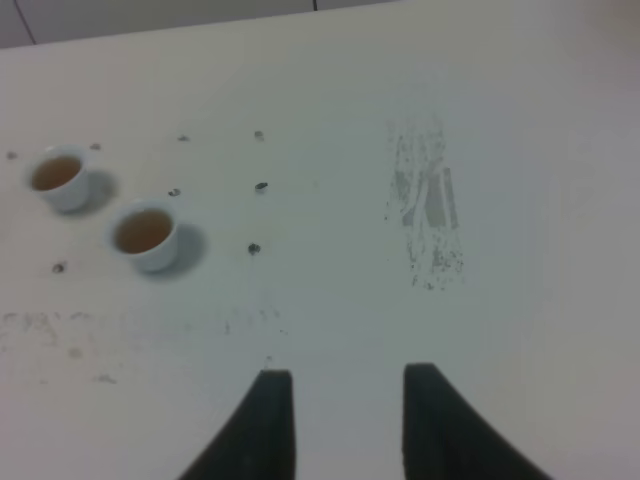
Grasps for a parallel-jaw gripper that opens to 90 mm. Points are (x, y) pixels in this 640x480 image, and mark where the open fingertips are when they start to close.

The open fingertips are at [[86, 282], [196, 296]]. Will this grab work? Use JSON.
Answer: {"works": false, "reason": "slips"}

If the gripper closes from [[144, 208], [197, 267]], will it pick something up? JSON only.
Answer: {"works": true}

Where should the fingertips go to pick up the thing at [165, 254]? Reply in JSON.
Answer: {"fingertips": [[98, 244], [206, 253]]}

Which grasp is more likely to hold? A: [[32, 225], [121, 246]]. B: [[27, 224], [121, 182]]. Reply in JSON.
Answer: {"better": "B", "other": "slips"}

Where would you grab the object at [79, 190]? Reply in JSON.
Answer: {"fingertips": [[27, 205], [105, 170]]}

